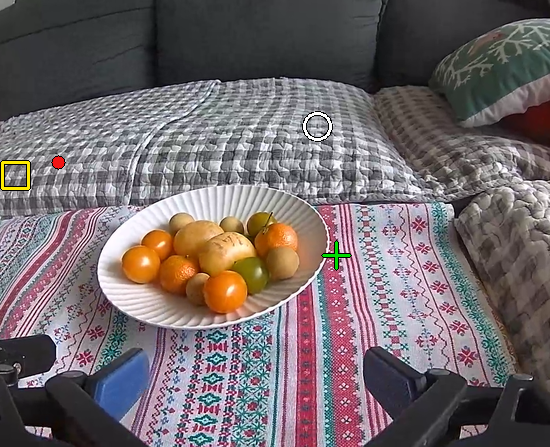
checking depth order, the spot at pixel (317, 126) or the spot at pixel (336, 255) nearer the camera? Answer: the spot at pixel (336, 255)
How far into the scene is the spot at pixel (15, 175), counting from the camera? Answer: 517 mm
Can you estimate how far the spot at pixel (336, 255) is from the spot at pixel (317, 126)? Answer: 247 mm
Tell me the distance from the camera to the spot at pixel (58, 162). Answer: 512 mm
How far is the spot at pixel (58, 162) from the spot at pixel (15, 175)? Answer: 93 mm
